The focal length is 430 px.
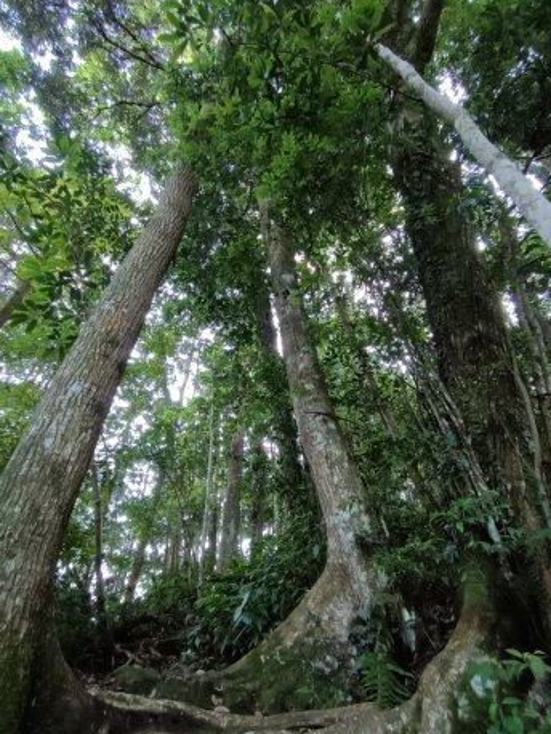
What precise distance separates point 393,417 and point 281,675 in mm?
2483

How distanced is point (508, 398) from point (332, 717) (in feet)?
8.74

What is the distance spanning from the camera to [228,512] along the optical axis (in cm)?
791

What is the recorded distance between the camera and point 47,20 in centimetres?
714

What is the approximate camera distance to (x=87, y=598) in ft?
14.8

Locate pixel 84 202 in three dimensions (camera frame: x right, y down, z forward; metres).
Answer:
(-2.91, -2.48, 6.58)

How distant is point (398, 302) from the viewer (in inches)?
167

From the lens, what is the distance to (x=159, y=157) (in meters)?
7.68

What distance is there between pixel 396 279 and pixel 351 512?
2.31 metres

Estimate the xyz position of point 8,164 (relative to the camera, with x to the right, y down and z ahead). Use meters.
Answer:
(-3.02, -2.28, 4.91)

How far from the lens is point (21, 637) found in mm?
2525

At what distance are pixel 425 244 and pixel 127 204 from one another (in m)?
5.69

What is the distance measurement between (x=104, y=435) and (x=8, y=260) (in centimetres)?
562

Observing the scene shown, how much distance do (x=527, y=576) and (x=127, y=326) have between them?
3.93 meters

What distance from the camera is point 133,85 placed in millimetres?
8565

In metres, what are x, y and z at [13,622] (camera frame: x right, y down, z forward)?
(-1.59, 1.55, 2.53)

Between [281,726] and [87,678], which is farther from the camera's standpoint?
[87,678]

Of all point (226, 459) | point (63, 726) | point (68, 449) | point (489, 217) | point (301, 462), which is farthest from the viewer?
point (226, 459)

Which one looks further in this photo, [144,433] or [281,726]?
[144,433]

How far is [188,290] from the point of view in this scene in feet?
25.2

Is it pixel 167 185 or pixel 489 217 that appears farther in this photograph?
pixel 167 185

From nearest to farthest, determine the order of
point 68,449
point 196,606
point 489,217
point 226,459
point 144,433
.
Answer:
point 68,449 < point 489,217 < point 196,606 < point 144,433 < point 226,459

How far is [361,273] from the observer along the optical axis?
4.37m
